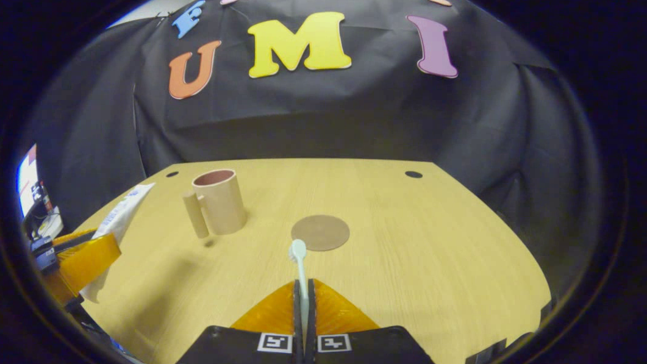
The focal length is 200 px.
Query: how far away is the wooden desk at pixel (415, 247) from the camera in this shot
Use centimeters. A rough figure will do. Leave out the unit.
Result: 25
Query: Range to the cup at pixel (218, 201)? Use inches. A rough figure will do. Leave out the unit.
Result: 10
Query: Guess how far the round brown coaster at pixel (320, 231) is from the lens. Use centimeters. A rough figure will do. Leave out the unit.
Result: 29
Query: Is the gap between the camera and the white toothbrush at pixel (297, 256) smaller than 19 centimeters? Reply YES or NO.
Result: YES
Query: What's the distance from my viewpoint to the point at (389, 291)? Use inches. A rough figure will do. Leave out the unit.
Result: 7
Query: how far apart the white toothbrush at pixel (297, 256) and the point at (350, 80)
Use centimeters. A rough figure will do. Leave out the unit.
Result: 60
